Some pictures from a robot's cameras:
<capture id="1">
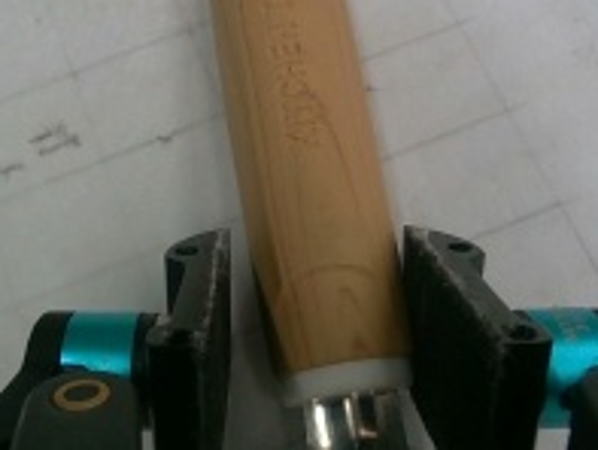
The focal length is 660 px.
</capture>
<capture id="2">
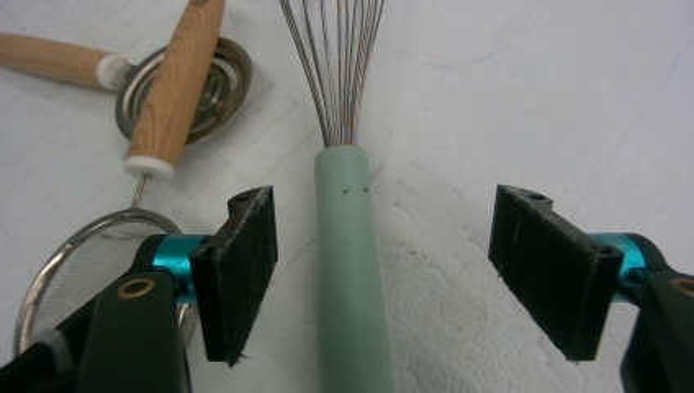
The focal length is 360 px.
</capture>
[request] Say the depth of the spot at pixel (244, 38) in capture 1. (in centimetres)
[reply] 11.0
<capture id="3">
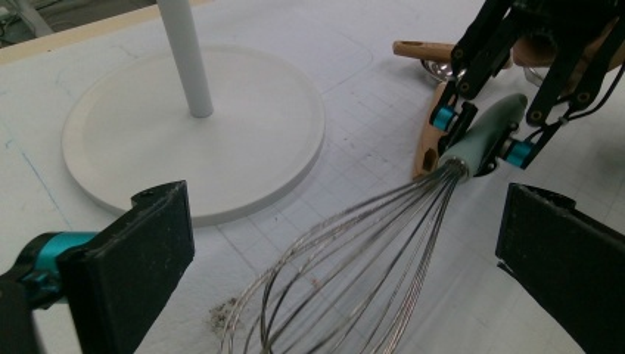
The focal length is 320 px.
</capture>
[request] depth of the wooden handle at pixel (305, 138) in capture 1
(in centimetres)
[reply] 10.2
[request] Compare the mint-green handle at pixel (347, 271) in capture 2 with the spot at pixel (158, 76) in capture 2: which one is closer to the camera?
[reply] mint-green handle at pixel (347, 271) in capture 2
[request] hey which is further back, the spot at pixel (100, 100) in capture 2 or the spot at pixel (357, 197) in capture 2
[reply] spot at pixel (100, 100) in capture 2
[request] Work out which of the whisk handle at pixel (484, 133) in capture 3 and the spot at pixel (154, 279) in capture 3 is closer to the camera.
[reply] spot at pixel (154, 279) in capture 3
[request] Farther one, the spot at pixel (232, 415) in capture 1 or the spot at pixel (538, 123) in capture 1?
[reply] spot at pixel (538, 123) in capture 1
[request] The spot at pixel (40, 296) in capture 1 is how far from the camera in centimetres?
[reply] 11.0
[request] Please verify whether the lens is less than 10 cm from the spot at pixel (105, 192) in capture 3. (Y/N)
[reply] N.
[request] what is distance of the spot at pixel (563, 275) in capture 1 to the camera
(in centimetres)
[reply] 11.3
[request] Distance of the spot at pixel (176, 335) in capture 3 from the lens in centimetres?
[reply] 17.2
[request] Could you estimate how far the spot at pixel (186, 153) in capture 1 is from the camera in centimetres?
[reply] 11.9
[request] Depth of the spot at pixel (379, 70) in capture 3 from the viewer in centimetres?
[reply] 34.4
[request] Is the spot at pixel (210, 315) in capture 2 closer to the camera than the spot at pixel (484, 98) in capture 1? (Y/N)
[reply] Y.
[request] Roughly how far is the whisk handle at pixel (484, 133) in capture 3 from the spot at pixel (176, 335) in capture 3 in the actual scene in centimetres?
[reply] 21.8
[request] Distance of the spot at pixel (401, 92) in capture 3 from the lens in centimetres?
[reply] 32.4
